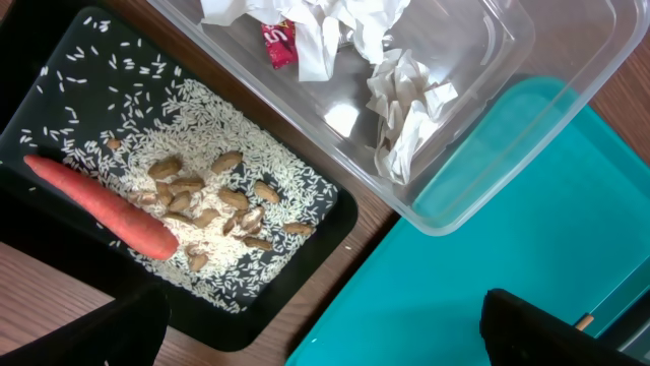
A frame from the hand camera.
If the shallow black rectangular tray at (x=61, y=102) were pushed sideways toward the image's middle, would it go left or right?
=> right
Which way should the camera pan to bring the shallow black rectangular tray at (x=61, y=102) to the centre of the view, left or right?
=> left
